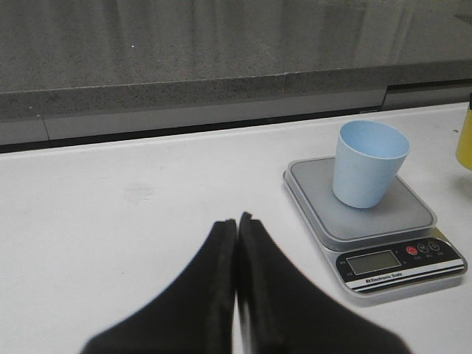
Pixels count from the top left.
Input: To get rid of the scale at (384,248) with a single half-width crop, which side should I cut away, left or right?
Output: right
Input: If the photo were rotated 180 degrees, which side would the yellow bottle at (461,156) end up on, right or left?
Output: left
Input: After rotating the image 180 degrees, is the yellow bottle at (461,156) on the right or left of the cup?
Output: left
